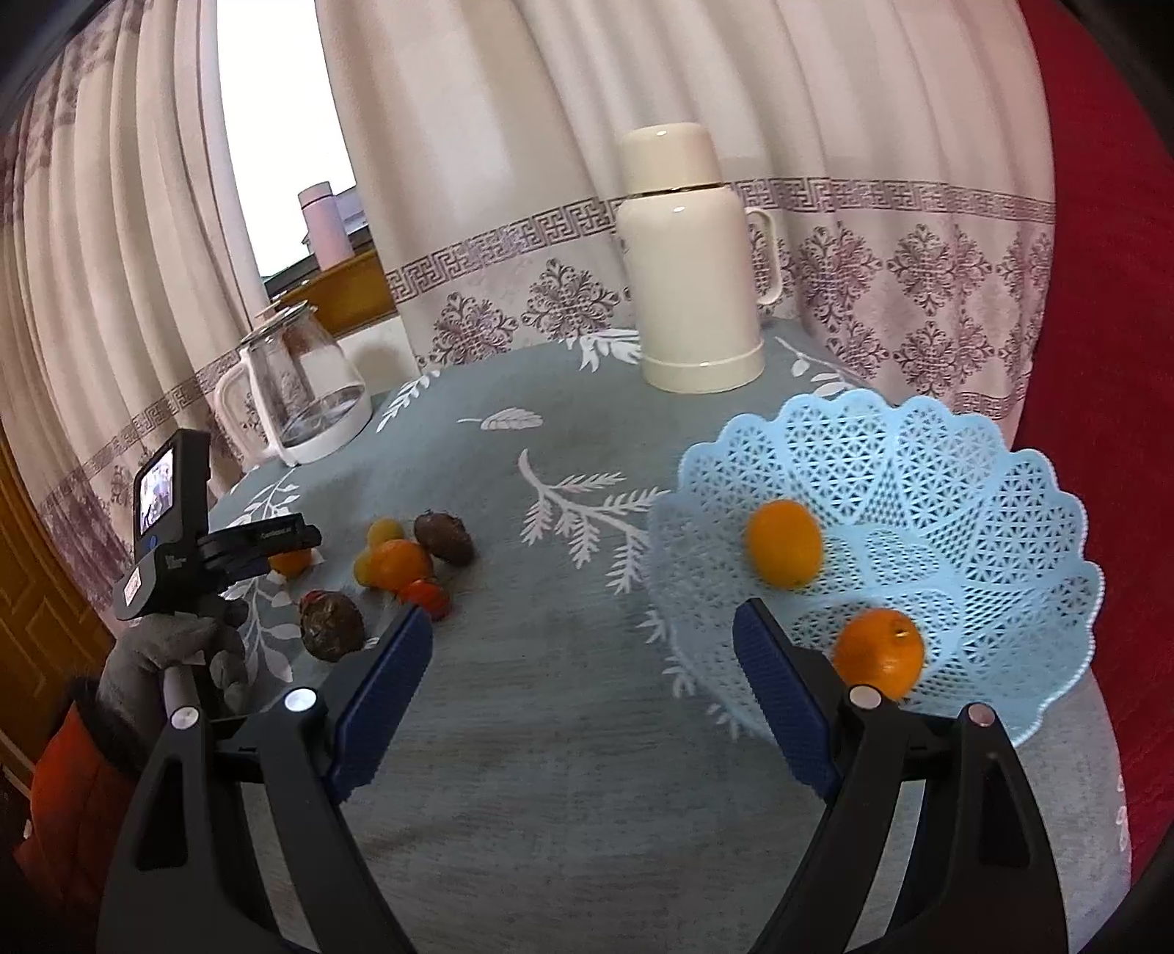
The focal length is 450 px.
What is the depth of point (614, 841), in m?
0.127
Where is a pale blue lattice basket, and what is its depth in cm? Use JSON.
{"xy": [947, 528], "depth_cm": 18.7}
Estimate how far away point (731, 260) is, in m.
0.337
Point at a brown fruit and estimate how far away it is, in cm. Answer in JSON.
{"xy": [442, 534], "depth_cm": 26.8}
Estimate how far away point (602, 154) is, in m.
0.488
